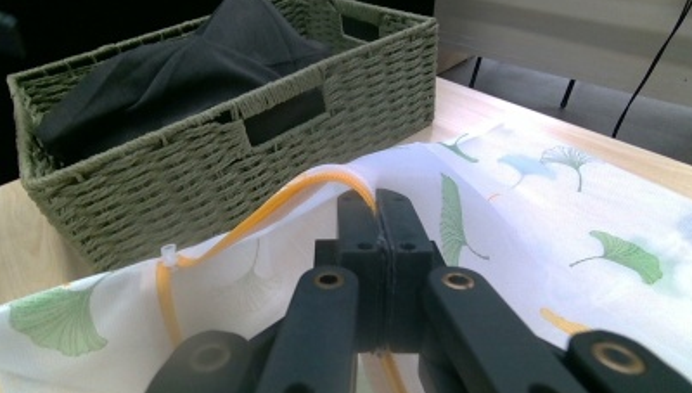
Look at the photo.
Operator: what is distance of the point at (218, 92) to the camera
Robot: 31.8 centimetres
Operator: what is distance of the point at (35, 163) to the camera
Robot: 27.1 centimetres
Operator: what is distance of the point at (388, 231) to the camera
Robot: 8.7 centimetres
Operator: what is distance of the point at (668, 312) to the camera
Robot: 25.2 centimetres
Operator: what is distance of the point at (386, 288) to the camera
Robot: 8.0 centimetres
